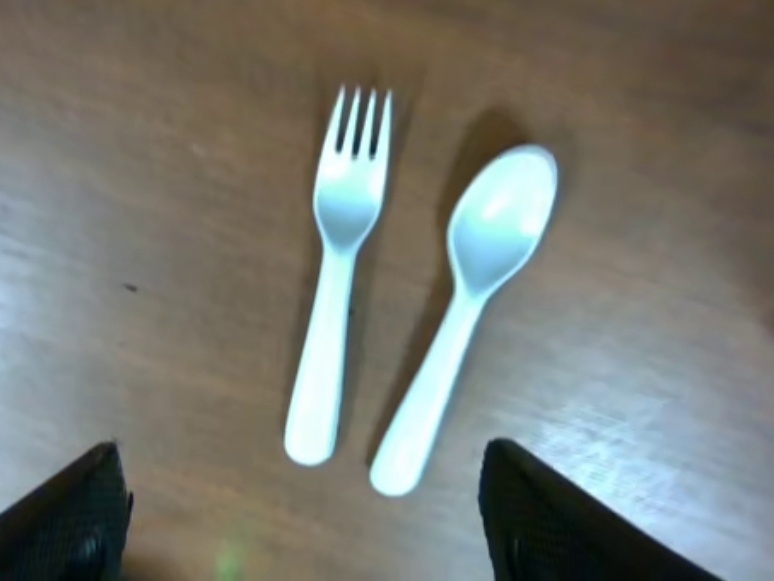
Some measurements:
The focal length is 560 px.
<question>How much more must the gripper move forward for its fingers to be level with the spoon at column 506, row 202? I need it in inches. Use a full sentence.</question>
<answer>Along the tool axis, the spoon at column 506, row 202 sits beyond the tool tip by 4.8 inches.</answer>
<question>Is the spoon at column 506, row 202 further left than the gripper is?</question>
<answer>nope</answer>
